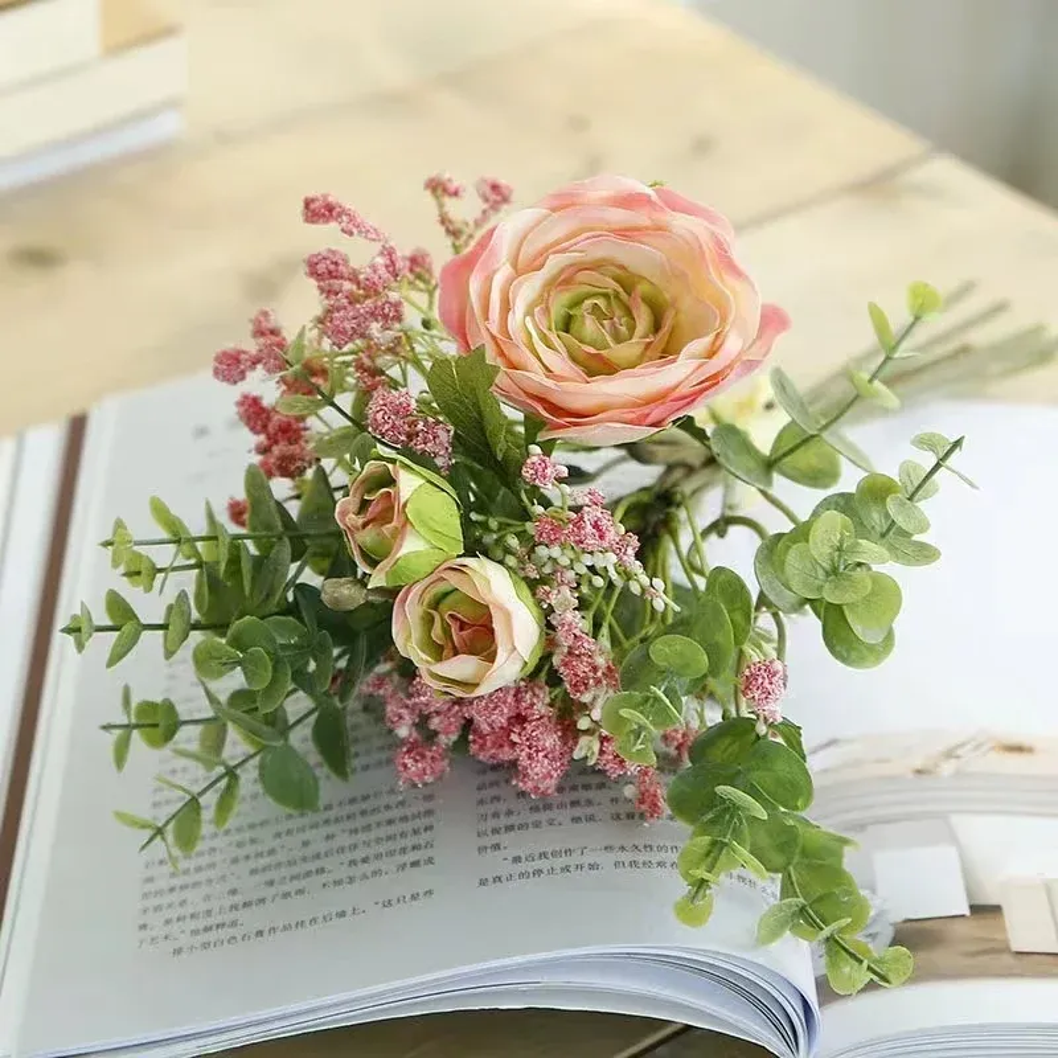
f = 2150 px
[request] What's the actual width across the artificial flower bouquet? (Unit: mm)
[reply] ~180 millimetres
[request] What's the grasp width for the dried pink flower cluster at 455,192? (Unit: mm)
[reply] ~20 millimetres
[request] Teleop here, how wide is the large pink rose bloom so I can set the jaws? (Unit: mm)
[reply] ~79 millimetres
